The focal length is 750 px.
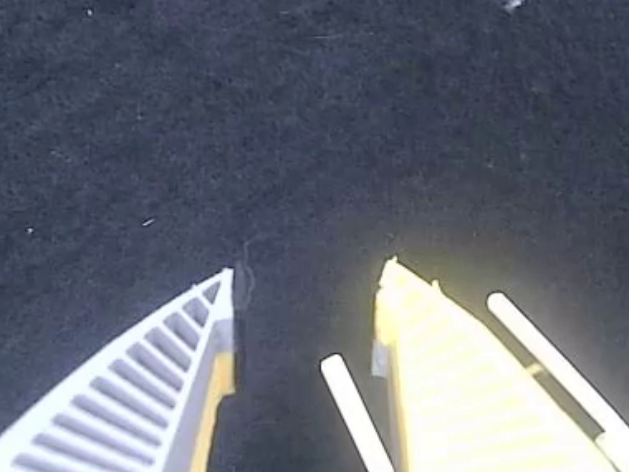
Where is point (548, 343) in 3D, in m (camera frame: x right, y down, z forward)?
(0.063, 0.029, 0.206)

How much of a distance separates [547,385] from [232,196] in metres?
0.097

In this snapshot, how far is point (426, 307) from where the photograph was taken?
12.7 cm

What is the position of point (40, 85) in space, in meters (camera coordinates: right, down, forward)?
(-0.067, -0.037, 0.183)

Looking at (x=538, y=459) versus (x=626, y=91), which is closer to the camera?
(x=538, y=459)

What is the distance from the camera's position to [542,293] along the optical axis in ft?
0.686

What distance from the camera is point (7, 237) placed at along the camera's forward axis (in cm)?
17.4

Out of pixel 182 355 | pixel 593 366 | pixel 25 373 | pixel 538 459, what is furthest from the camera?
pixel 593 366

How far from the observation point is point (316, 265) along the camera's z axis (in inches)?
7.60

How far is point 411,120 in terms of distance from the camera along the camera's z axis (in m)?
0.209

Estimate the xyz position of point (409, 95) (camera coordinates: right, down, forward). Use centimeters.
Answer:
(2.7, -4.0, 21.1)

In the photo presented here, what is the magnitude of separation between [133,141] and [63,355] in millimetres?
53

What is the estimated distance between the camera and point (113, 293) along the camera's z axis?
0.178 metres

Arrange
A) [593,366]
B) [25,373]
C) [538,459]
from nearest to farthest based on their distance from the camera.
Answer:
1. [538,459]
2. [25,373]
3. [593,366]

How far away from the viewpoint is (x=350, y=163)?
202 millimetres

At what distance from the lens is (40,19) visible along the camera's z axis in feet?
0.612

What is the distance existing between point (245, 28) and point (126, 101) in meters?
0.039

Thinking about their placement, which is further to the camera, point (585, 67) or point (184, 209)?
point (585, 67)

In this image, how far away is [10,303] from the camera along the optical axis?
6.75 inches

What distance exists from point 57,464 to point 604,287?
166 mm

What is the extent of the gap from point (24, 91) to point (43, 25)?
0.060ft

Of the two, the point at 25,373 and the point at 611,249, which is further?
the point at 611,249

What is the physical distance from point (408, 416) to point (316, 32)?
0.437ft
